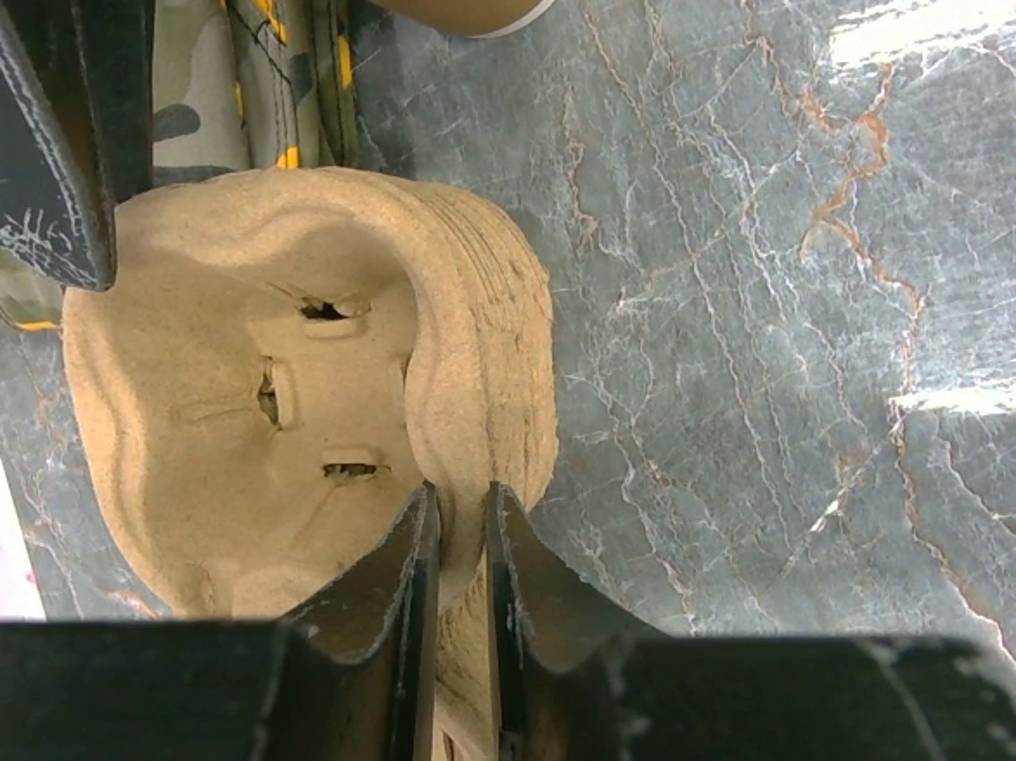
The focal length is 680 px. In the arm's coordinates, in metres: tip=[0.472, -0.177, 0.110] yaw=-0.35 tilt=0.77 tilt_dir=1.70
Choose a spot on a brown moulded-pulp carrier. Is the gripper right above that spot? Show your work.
Brown moulded-pulp carrier: at (222, 312)
Spot straight below the gripper: (464, 502)
Offset right in the image: about -0.072 m
Offset up in the image: about 0.040 m
Image right, in the arm's axes = (cos(yaw), sin(yaw)) = (cos(-0.35), sin(-0.35)) = (0.939, -0.343)
Image up, in the arm's axes = (-sin(yaw), cos(yaw)) = (0.343, 0.939)
Move = offset right * image right + offset up * image up = -0.072 * (0.939, -0.343) + 0.040 * (0.343, 0.939) = (-0.054, 0.062) m
New position = tip + move = (0.472, -0.177) + (-0.054, 0.062) = (0.418, -0.115) m
Distance to move = sqrt((-0.054)^2 + 0.062^2) = 0.082 m
Lined up (within 0.02 m)? 0.082 >= 0.02, so no
